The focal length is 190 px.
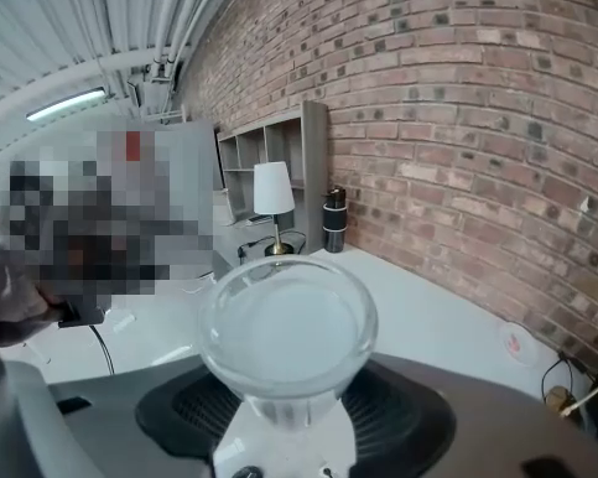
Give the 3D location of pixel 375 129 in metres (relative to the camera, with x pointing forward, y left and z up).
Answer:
(0.579, -0.258, 0.374)

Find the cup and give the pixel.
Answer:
(286,333)

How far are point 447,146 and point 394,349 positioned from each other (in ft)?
1.813

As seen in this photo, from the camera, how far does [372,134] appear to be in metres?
0.595

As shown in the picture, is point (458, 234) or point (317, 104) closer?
point (458, 234)

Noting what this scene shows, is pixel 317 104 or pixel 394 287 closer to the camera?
pixel 394 287

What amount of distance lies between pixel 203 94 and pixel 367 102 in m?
1.931

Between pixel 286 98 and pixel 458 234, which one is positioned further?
pixel 286 98

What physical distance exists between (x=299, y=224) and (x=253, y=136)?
1.996 feet

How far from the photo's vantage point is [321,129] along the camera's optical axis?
698 mm

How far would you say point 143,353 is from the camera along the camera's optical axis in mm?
367

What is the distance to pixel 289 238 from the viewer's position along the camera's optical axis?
0.943m

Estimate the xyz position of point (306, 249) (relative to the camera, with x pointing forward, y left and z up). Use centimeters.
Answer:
(84.9, -3.4, -4.7)

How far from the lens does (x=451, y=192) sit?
460 millimetres

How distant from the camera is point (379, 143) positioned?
1.926 feet

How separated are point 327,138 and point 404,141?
31.6 centimetres

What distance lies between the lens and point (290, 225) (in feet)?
3.529

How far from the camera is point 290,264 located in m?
0.079
